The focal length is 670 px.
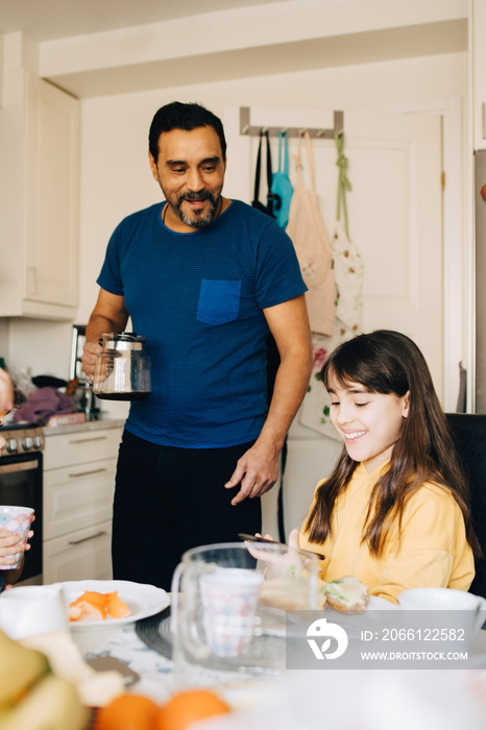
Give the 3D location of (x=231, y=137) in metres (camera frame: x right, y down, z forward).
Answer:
(-0.05, -0.94, 2.76)

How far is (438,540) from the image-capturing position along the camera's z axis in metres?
1.07

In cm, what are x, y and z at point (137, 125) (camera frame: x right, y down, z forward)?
(-51, -116, 326)

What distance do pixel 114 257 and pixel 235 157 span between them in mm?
1110

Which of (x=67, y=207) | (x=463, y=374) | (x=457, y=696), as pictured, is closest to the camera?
(x=457, y=696)

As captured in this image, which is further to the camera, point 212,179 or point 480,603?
point 212,179

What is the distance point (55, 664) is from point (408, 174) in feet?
8.68

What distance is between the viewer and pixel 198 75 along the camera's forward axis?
3.03 metres

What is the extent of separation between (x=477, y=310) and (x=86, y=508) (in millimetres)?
1736

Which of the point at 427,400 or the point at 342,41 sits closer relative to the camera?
the point at 427,400

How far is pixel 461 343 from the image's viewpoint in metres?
2.73

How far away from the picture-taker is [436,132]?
278 centimetres

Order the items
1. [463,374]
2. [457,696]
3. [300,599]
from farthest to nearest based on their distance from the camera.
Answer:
[463,374]
[300,599]
[457,696]

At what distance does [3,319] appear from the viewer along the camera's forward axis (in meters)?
3.38

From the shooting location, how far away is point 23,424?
248 cm

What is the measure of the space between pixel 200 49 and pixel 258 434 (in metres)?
1.88

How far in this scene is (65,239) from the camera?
321 cm

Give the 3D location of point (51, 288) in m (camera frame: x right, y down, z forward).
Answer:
(-0.89, -0.36, 3.12)

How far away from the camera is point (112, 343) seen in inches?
62.0

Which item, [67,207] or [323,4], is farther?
[67,207]

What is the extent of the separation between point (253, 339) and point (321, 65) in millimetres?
1766

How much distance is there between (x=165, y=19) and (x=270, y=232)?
65.5 inches

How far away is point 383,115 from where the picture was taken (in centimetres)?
279
